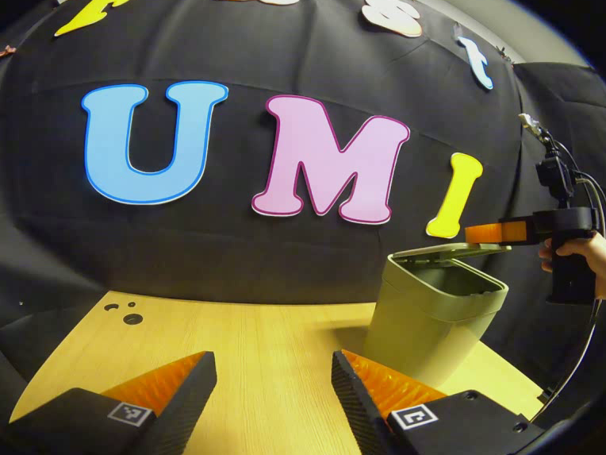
In this image, the depth of the table at (273, 346) is roughly 52.6 cm.
Pixel (247, 196) lies at roughly 54.6 cm from the camera.
Pixel (92, 133) lies at roughly 38.1 cm from the camera.
Judging by eye, pixel (284, 148) is 52.8 cm from the camera.
Pixel (125, 277) lies at roughly 54.8 cm from the camera.
Looking through the camera, pixel (243, 89) is about 46.1 cm away.
The distance between the lens and pixel (235, 96) is 46.3 cm.
